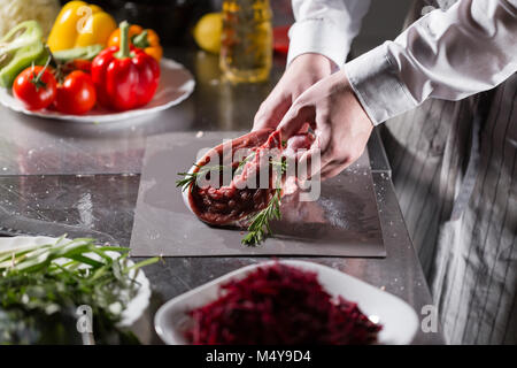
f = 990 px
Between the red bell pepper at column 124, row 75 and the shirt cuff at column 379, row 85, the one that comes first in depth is the shirt cuff.
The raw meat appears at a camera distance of 120.1 cm.
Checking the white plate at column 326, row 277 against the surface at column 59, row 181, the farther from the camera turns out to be the surface at column 59, row 181.
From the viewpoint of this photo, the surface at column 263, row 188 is 120.0 cm away.
